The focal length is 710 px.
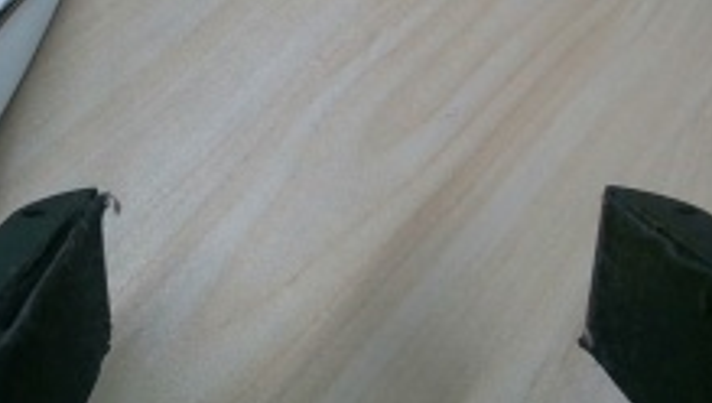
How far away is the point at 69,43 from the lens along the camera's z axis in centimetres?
13.2

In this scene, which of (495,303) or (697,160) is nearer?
(495,303)

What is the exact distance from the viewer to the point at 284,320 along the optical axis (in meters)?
0.12

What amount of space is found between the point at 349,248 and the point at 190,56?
50mm

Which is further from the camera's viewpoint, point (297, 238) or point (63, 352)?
point (297, 238)

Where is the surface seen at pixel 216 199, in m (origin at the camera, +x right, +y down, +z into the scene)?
(-0.025, 0.000, 0.125)

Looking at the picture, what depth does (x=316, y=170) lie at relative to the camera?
13.2cm

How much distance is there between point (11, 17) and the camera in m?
0.12

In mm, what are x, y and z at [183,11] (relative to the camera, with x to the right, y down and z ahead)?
(-36, -39, 141)

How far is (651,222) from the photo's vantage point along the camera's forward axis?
8.7 cm

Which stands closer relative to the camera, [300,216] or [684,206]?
[684,206]

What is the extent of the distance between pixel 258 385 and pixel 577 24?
4.36 inches

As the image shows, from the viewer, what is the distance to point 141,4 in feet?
0.46

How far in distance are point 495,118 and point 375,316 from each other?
0.05 meters

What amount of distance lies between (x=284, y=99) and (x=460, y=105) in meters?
0.04

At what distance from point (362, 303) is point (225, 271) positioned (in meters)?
0.02

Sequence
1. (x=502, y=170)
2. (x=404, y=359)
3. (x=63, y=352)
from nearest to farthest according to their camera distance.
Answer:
(x=63, y=352) < (x=404, y=359) < (x=502, y=170)

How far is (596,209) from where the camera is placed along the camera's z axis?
0.14 meters

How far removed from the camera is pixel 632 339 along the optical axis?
9.0 centimetres

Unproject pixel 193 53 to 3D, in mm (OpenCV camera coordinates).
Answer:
(-32, -29, 137)

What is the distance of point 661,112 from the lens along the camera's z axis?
0.525ft

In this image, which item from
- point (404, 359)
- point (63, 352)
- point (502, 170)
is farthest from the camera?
point (502, 170)
